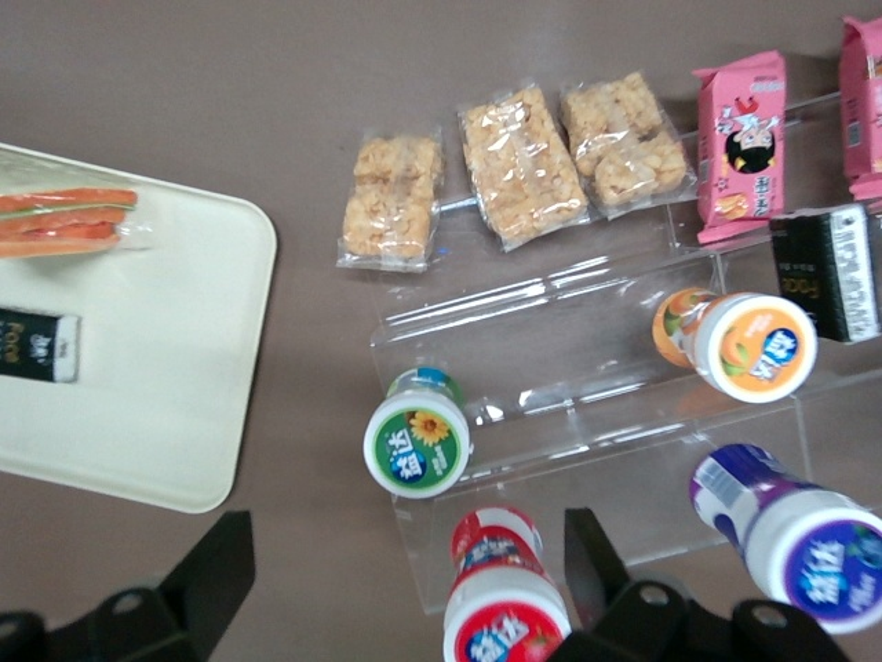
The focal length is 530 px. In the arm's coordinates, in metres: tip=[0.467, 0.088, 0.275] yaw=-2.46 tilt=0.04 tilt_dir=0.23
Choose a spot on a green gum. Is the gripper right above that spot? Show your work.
Green gum: at (415, 439)
Going straight down, the gripper lands at: (436, 411)
Error right in the image ≈ -0.011 m
Error up in the image ≈ -0.015 m
Image right, in the arm's axes = (cos(yaw), sin(yaw)) = (cos(-2.46), sin(-2.46)) = (-0.777, -0.630)
Image up, in the arm's axes = (-sin(yaw), cos(yaw)) = (0.630, -0.777)
Move = error right * image right + error up * image up = -0.011 * (-0.777, -0.630) + (-0.015) * (0.630, -0.777) = (-0.001, 0.019) m
New position = tip + move = (0.467, 0.088) + (-0.001, 0.019) = (0.466, 0.107) m
Length of the move = sqrt((-0.001)^2 + 0.019^2) = 0.019 m
Lined up (within 0.02 m)? 0.019 < 0.02, so yes
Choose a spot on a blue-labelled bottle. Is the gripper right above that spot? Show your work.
Blue-labelled bottle: at (794, 530)
Going straight down, the gripper lands at: (436, 411)
Error right in the image ≈ 0.147 m
Error up in the image ≈ -0.036 m
Image right, in the arm's axes = (cos(yaw), sin(yaw)) = (cos(-2.46), sin(-2.46)) = (-0.777, -0.630)
Image up, in the arm's axes = (-sin(yaw), cos(yaw)) = (0.630, -0.777)
Move = error right * image right + error up * image up = 0.147 * (-0.777, -0.630) + (-0.036) * (0.630, -0.777) = (-0.137, -0.065) m
New position = tip + move = (0.467, 0.088) + (-0.137, -0.065) = (0.330, 0.023) m
Length of the move = sqrt((-0.137)^2 + (-0.065)^2) = 0.152 m
Lined up (within 0.02 m)? 0.152 >= 0.02, so no
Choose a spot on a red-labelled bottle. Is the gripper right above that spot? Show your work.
Red-labelled bottle: at (505, 607)
Going straight down, the gripper lands at: (436, 411)
Error right in the image ≈ 0.030 m
Error up in the image ≈ -0.067 m
Image right, in the arm's axes = (cos(yaw), sin(yaw)) = (cos(-2.46), sin(-2.46)) = (-0.777, -0.630)
Image up, in the arm's axes = (-sin(yaw), cos(yaw)) = (0.630, -0.777)
Move = error right * image right + error up * image up = 0.030 * (-0.777, -0.630) + (-0.067) * (0.630, -0.777) = (-0.066, 0.033) m
New position = tip + move = (0.467, 0.088) + (-0.066, 0.033) = (0.401, 0.121) m
Length of the move = sqrt((-0.066)^2 + 0.033^2) = 0.074 m
Lined up (within 0.02 m)? 0.074 >= 0.02, so no
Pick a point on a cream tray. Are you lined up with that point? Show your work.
Cream tray: at (153, 359)
Going straight down, the gripper lands at: (436, 411)
Error right in the image ≈ -0.245 m
Error up in the image ≈ 0.003 m
Image right, in the arm's axes = (cos(yaw), sin(yaw)) = (cos(-2.46), sin(-2.46)) = (-0.777, -0.630)
Image up, in the arm's axes = (-sin(yaw), cos(yaw)) = (0.630, -0.777)
Move = error right * image right + error up * image up = -0.245 * (-0.777, -0.630) + 0.003 * (0.630, -0.777) = (0.192, 0.152) m
New position = tip + move = (0.467, 0.088) + (0.192, 0.152) = (0.659, 0.240) m
Length of the move = sqrt(0.192^2 + 0.152^2) = 0.245 m
Lined up (within 0.02 m)? 0.245 >= 0.02, so no
